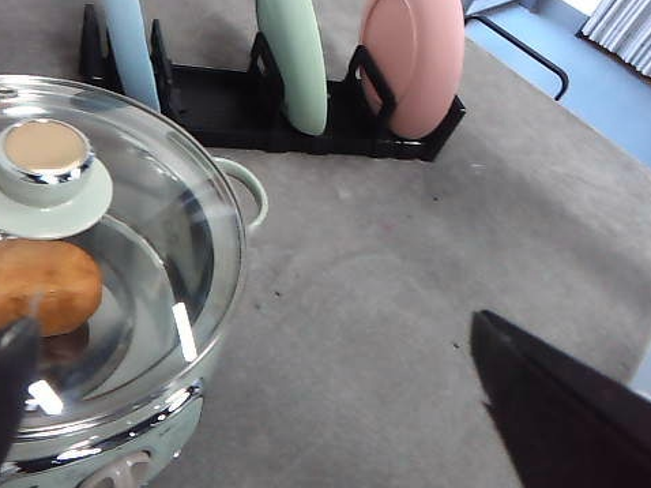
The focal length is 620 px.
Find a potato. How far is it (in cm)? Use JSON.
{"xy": [3, 281], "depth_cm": 35.3}
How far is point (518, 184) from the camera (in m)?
0.76
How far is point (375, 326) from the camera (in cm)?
53.8
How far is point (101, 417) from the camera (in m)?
0.28
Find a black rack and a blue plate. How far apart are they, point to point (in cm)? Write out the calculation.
Black rack: at (229, 108), depth ≈ 68.7 cm
Blue plate: at (120, 2), depth ≈ 49.3 cm
Offset across the image ≈ 9.7 cm
Depth offset = 68.7 - 49.3 = 19.4 cm
Total distance = sqrt(offset across the image^2 + depth offset^2) = sqrt(9.7^2 + 19.4^2) = 21.7 cm
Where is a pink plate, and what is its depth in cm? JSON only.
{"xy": [414, 18], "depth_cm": 61.0}
